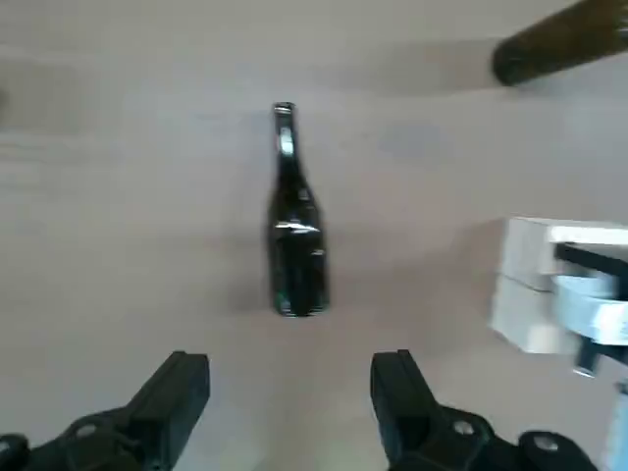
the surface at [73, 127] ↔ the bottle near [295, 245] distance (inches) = 14
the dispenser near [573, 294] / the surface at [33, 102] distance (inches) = 29
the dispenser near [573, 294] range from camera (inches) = 18
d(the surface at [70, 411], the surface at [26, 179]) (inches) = 14
